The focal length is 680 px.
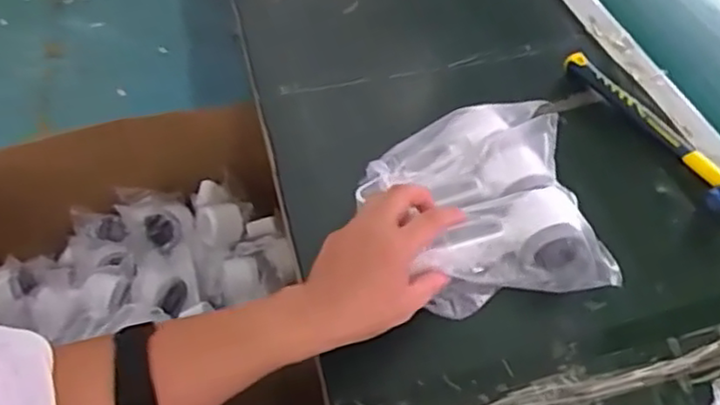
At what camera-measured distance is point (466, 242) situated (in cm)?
54.2

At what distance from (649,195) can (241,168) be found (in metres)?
0.58

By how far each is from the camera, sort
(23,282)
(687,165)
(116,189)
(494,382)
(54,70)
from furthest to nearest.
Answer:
(54,70) → (116,189) → (23,282) → (687,165) → (494,382)

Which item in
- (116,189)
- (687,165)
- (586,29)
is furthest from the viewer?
(116,189)

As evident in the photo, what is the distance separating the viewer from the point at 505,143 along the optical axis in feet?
1.91

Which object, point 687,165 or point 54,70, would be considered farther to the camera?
point 54,70

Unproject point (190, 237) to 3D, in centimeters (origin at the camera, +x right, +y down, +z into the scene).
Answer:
(-23.5, 4.8, 95.3)

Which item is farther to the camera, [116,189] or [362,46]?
[116,189]

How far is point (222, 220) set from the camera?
951 mm

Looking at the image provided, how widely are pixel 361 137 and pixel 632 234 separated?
333 millimetres

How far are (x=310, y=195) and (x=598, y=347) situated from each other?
0.42m

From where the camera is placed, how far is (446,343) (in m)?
0.54

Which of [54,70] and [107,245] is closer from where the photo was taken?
[107,245]

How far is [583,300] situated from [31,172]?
750mm

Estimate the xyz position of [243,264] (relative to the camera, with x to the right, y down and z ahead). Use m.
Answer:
(-0.157, 0.084, 0.928)

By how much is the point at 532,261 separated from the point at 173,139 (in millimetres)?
600

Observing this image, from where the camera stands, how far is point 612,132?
0.68 m

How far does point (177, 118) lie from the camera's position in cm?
95.5

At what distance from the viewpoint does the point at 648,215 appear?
2.013 ft

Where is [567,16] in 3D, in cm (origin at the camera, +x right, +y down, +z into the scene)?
(26.1, -23.3, 83.0)

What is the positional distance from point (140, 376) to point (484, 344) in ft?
0.84

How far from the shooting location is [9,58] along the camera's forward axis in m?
2.04

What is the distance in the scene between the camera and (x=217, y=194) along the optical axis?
1.00 metres
